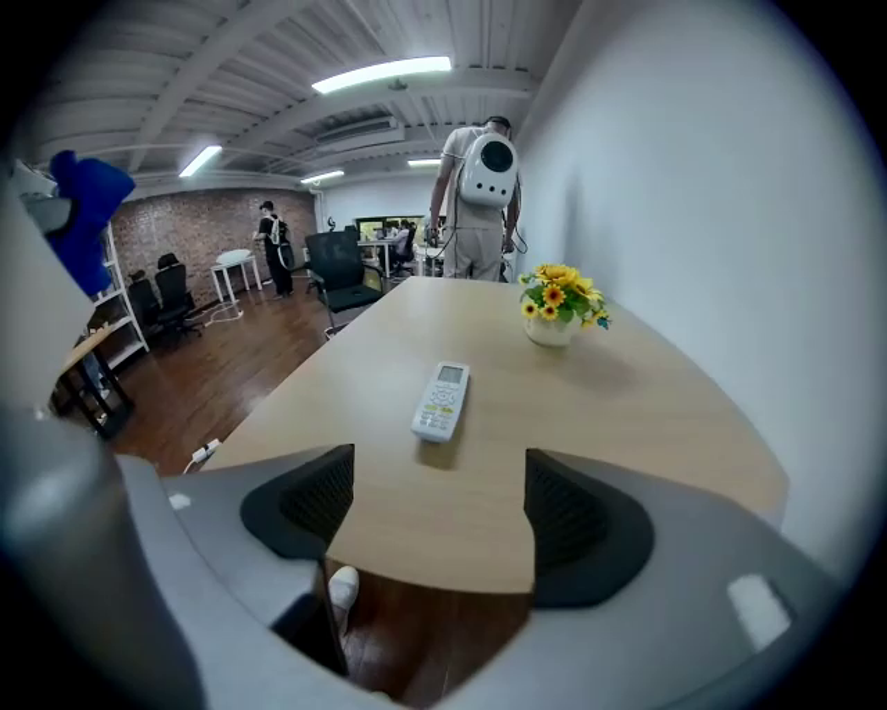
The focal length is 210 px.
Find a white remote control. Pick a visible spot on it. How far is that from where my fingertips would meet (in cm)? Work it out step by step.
Where the fingertips would meet: pixel (429, 447), depth ≈ 10.7 cm
White remote control: pixel (440, 400), depth ≈ 25.9 cm
Forward = object depth - fingertip depth = 25.9 - 10.7 = 15.2 cm
Right of the fingertips ≈ 0.5 cm
Down from the fingertips ≈ 1.1 cm
Straight-line distance = sqrt(forward^2 + right^2 + down^2) = sqrt(15.2^2 + 0.5^2 + 1.1^2) = 15.2 cm
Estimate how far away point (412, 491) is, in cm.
17.5
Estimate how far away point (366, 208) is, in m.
4.632
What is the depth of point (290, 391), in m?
0.280
